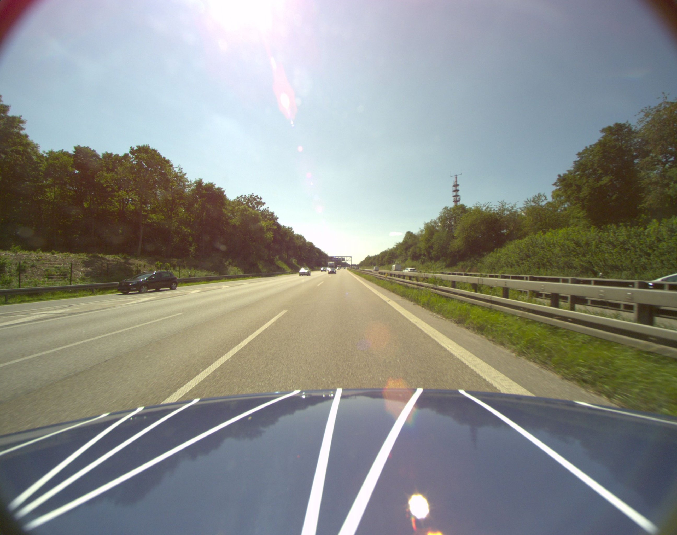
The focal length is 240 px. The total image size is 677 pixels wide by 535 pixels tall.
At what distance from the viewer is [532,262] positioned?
32.5 m

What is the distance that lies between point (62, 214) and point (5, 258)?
2632 centimetres

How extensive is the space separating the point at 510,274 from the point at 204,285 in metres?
41.6

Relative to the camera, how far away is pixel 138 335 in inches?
245

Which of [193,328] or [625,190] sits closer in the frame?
[193,328]

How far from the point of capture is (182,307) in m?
10.9

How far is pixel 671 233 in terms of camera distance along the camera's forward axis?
67.5ft

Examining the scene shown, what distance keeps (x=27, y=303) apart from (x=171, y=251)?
32.6 meters

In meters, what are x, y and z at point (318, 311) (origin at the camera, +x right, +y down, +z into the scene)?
(-0.81, 1.55, 8.99)

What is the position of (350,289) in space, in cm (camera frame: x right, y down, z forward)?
(76, 134, 1627)

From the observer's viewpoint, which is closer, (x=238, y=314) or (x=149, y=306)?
(x=238, y=314)

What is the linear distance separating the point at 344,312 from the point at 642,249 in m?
29.4

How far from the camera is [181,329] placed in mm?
6771

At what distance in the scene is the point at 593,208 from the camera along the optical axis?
2762 centimetres

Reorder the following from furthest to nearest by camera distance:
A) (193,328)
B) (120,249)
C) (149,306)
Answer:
1. (120,249)
2. (149,306)
3. (193,328)

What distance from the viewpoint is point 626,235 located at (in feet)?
74.7

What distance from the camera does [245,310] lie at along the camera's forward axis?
9.44m

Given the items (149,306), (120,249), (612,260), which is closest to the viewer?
(149,306)

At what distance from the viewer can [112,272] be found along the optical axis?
22981 mm

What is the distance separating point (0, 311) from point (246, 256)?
46.8 metres

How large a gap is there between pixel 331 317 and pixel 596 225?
3643cm

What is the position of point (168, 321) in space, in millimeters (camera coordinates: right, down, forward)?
(-5682, 1686, 7866)

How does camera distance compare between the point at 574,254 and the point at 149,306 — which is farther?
the point at 574,254
